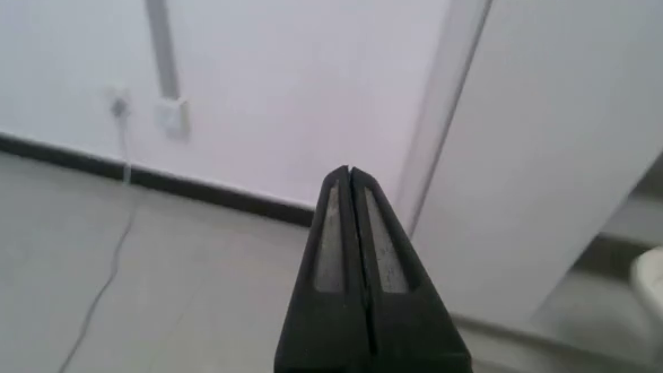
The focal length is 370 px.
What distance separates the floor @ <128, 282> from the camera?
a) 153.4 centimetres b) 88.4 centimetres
b
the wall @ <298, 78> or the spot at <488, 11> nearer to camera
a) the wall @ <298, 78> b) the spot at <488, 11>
b
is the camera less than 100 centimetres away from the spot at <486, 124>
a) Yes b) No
a
